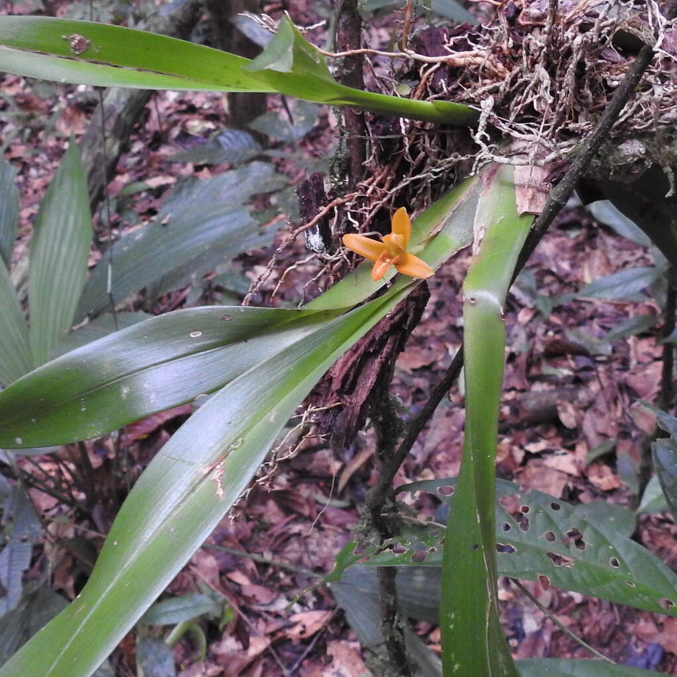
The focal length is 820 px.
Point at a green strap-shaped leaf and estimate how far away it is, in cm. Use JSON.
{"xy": [137, 57], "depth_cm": 33.4}
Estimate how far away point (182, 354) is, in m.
0.366
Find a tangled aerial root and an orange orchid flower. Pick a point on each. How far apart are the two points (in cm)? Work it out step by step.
Tangled aerial root: at (574, 65), depth: about 36.9 cm
Orange orchid flower: at (390, 249), depth: about 34.1 cm
Gap across the image: about 12.0 cm
Depth gap = 36.9 - 34.1 = 2.8 cm
Total distance = sqrt(gap across the image^2 + depth gap^2) = sqrt(12.0^2 + 2.8^2) = 12.3 cm
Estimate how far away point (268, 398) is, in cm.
34.7
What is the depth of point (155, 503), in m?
0.334
